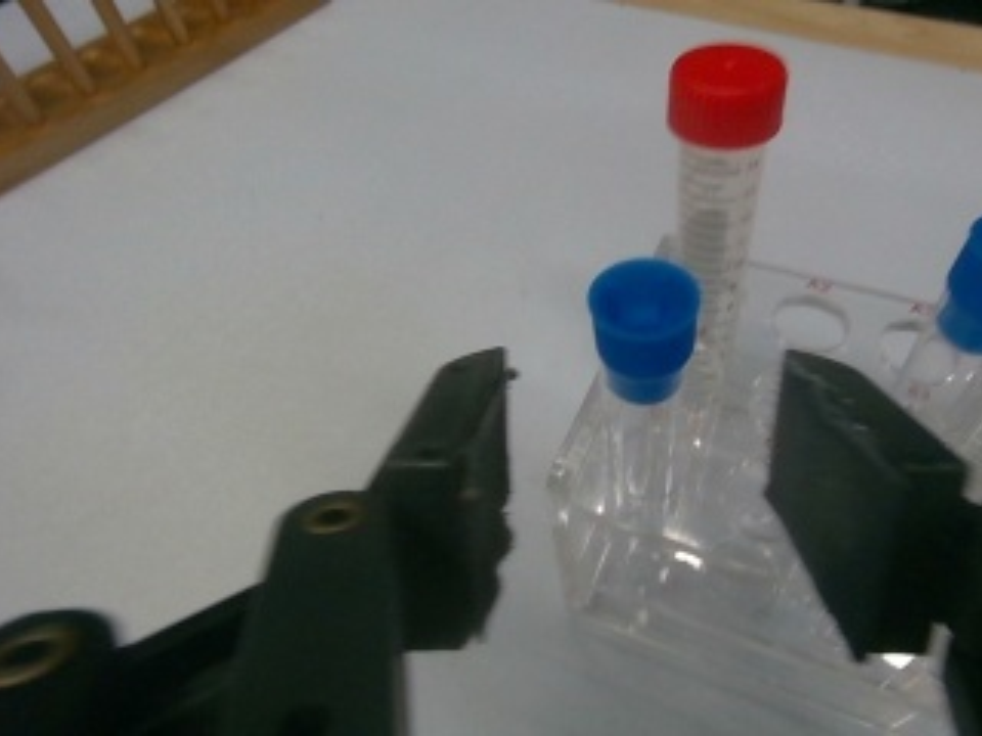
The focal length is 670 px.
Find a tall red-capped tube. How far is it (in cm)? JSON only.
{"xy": [725, 139], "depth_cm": 11.8}
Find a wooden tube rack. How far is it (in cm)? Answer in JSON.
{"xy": [96, 93], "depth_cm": 34.7}
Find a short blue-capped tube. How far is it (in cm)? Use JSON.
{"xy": [642, 329], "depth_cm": 9.5}
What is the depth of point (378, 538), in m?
0.07
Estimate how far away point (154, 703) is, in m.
0.06
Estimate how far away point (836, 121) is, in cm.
32.5
